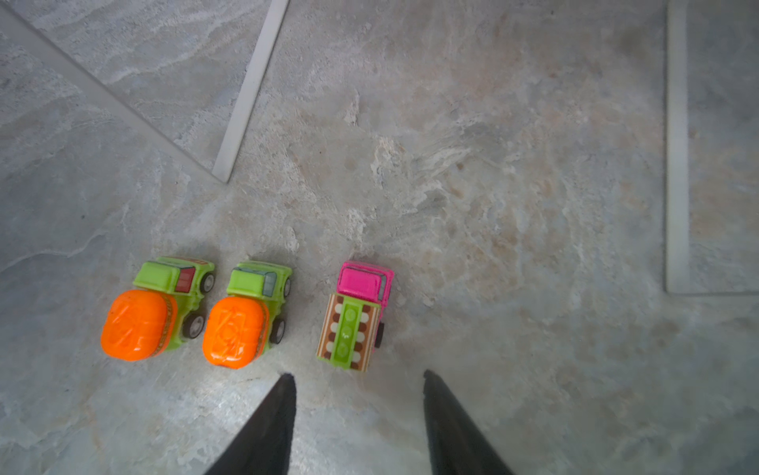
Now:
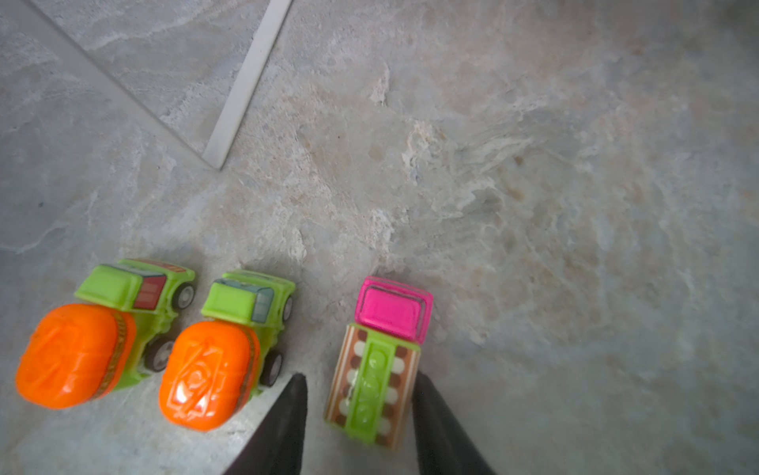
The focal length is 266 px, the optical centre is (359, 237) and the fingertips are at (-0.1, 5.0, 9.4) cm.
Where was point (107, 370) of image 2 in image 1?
[162, 334]
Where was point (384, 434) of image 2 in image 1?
[356, 361]
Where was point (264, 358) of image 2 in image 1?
[272, 323]
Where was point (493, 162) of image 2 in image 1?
[441, 168]
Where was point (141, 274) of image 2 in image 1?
[178, 267]
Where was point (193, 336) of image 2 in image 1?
[224, 306]
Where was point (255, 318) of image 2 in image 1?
[265, 293]
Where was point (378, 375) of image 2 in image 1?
[351, 325]
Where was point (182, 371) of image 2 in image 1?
[218, 329]
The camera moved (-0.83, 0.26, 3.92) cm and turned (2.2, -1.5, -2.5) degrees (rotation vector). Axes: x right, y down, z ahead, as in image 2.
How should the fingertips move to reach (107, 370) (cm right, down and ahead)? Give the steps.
In image 1: (162, 334)
Lens distortion: small
Corrected for the turn = (162, 334) rotated by (-2.2, 1.5, 2.5) degrees = (166, 335)
Parallax in x = 166 - 107 = 59 px
Pixels from centre = 166 - 359 = -193 px
Depth = (focal length * move right - pixels from centre * move ahead) / parallax = (266 * (-0.83) - (-193) * 3.92) / 59 = (-220.78 - (-756.56)) / 59 = 535.78 / 59 = 9.1 cm
Right of the camera: about -8.6 cm
Down from the camera: about 4.3 cm
From the fingertips = (right, down, depth) - fingertips = (-8.6, 4.3, 9.1) - (-0.1, 5.0, 9.4) = (-8.5, -0.7, -0.3) cm
Between the fingers? no
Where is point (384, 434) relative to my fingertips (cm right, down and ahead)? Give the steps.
In image 1: (356, 361)
Lens distortion: small
Corrected for the turn = (356, 361) rotated by (-2.2, 1.5, 2.5) degrees = (357, 374)
Parallax in y = 374 - 434 = -60 px
Pixels from centre = 374 - 237 = 137 px
Depth = (focal length * move down - pixels from centre * move ahead) / parallax = (266 * 0.26 - 137 * 3.92) / (-60) = (69.16 - 537.04) / (-60) = -467.88 / (-60) = 7.8 cm
Right of the camera: about 0.7 cm
Down from the camera: about 5.4 cm
From the fingertips = (right, down, depth) - fingertips = (0.7, 5.4, 7.8) - (-0.1, 5.0, 9.4) = (0.8, 0.4, -1.6) cm
Between the fingers? yes
